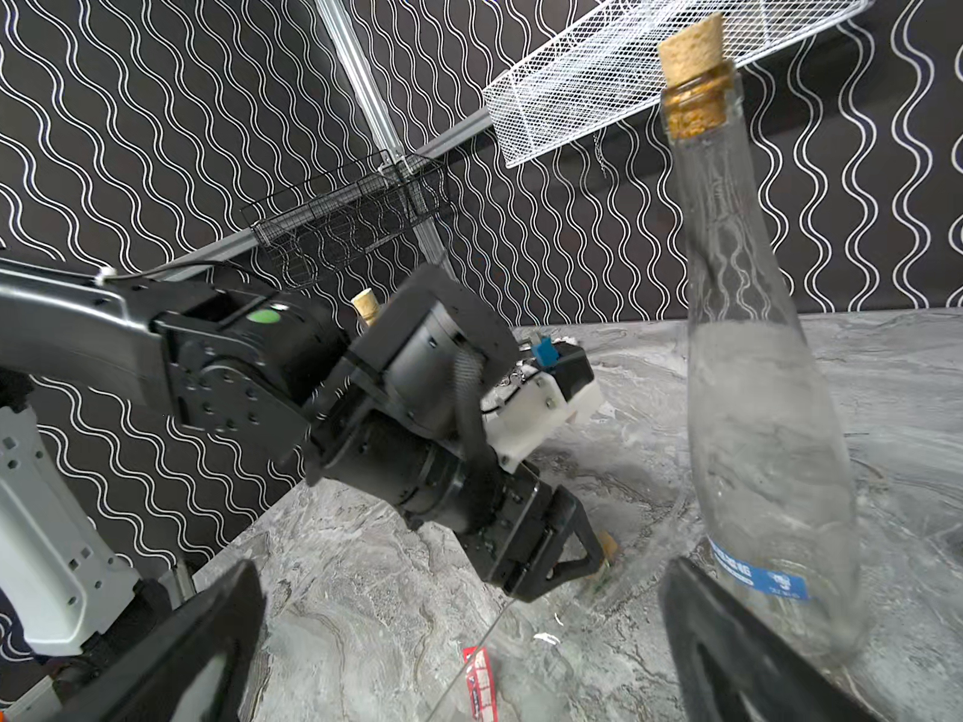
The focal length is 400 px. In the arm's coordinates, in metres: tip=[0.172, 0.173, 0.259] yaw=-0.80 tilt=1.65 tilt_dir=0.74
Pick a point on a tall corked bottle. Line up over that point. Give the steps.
Tall corked bottle: pixel (770, 457)
Where the gripper would land: below the picture
Error right in the picture ≈ 0.121 m
Error up in the picture ≈ 0.097 m
Picture right, in the arm's axes = (cos(yaw), sin(yaw)) = (cos(-0.80), sin(-0.80)) = (0.697, -0.717)
Picture up, in the arm's axes = (-sin(yaw), cos(yaw)) = (0.717, 0.697)
Move = error right × picture right + error up × picture up = 0.121 × (0.697, -0.717) + 0.097 × (0.717, 0.697) = (0.154, -0.019) m
Target = tip + move = (0.172, 0.173) + (0.154, -0.019) = (0.326, 0.154) m
Length of the move = √(0.154² + (-0.019)²) = 0.155 m
Already lined up (within 0.02 m)? 0.155 ≥ 0.02, so no
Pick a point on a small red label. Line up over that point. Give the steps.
Small red label: pixel (481, 690)
Where the gripper would land: below the picture
Error right in the picture ≈ -0.097 m
Error up in the picture ≈ 0.134 m
Picture right, in the arm's axes = (cos(yaw), sin(yaw)) = (cos(-0.80), sin(-0.80)) = (0.697, -0.717)
Picture up, in the arm's axes = (-sin(yaw), cos(yaw)) = (0.717, 0.697)
Move = error right × picture right + error up × picture up = -0.097 × (0.697, -0.717) + 0.134 × (0.717, 0.697) = (0.028, 0.163) m
Target = tip + move = (0.172, 0.173) + (0.028, 0.163) = (0.200, 0.336) m
Length of the move = √(0.028² + 0.163²) = 0.165 m
Already lined up (within 0.02 m)? 0.165 ≥ 0.02, so no
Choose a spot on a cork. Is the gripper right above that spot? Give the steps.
Cork: pixel (690, 51)
Where the gripper would land: below the picture
Error right in the picture ≈ 0.127 m
Error up in the picture ≈ 0.114 m
Picture right, in the arm's axes = (cos(yaw), sin(yaw)) = (cos(-0.80), sin(-0.80)) = (0.697, -0.717)
Picture up, in the arm's axes = (-sin(yaw), cos(yaw)) = (0.717, 0.697)
Move = error right × picture right + error up × picture up = 0.127 × (0.697, -0.717) + 0.114 × (0.717, 0.697) = (0.170, -0.012) m
Target = tip + move = (0.172, 0.173) + (0.170, -0.012) = (0.342, 0.161) m
Length of the move = √(0.170² + (-0.012)²) = 0.170 m
Lined up (within 0.02 m)? 0.170 ≥ 0.02, so no
